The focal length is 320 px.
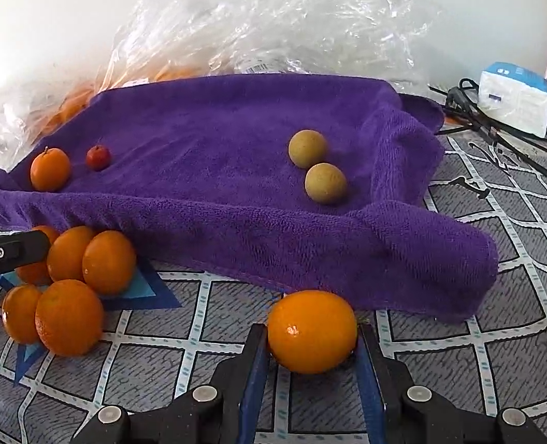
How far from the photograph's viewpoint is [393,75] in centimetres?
33.6

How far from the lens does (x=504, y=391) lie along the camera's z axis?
0.299 feet

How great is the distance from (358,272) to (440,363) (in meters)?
0.05

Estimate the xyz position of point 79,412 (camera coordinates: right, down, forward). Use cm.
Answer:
(-9.3, 8.3, 10.8)

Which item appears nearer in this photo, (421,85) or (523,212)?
(523,212)

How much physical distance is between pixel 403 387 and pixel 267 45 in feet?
1.24

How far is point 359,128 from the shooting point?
256mm

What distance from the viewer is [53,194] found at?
0.18 metres

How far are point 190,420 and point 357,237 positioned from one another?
92mm

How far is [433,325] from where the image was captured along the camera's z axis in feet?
0.41

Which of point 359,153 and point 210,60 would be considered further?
point 210,60

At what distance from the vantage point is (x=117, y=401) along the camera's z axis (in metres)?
0.11

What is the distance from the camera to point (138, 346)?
0.438 ft

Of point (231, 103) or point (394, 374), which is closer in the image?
point (394, 374)

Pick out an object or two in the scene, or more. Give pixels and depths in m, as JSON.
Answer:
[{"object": "small red fruit", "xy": [97, 158], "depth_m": 0.250}, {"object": "checked bedcover", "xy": [539, 294], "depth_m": 0.113}]

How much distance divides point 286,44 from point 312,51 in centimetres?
3.3

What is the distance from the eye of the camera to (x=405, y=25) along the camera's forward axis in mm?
303

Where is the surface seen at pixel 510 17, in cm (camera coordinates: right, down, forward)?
(34.1, -33.0, 30.9)
